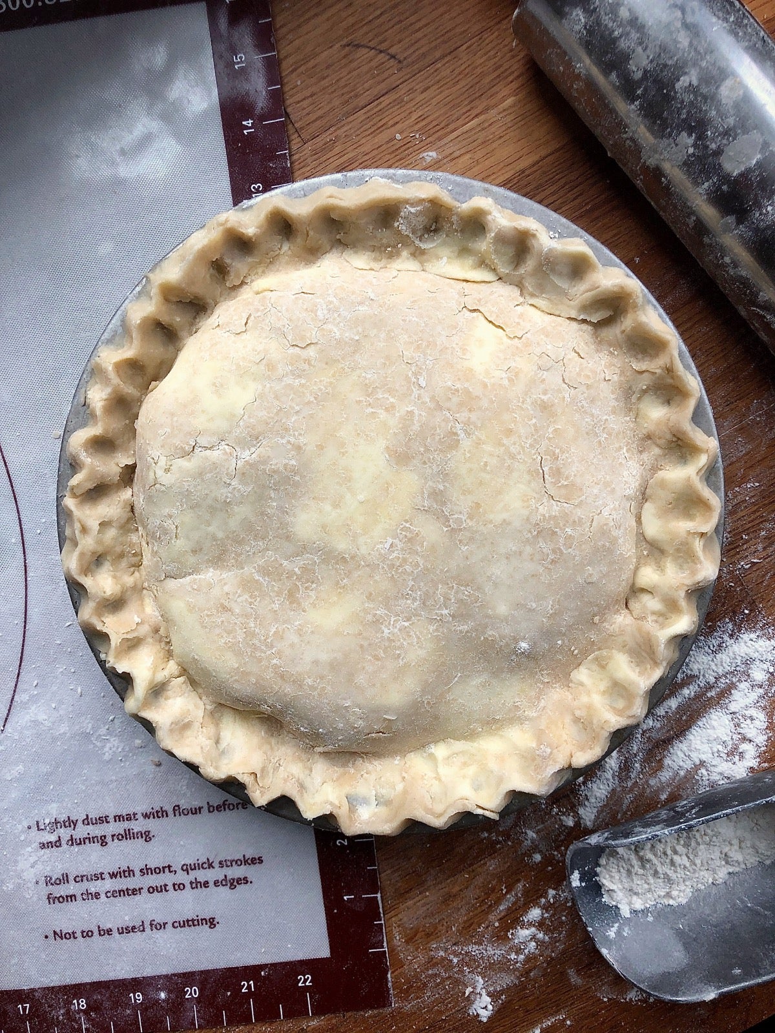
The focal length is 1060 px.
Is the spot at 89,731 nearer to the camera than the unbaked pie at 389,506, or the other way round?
The unbaked pie at 389,506.
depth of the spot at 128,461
~43 cm.
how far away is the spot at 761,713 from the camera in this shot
~49 cm.
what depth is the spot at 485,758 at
~42 cm.
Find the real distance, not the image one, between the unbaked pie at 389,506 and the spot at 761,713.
~21 cm.
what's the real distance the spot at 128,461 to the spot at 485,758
~19 cm.
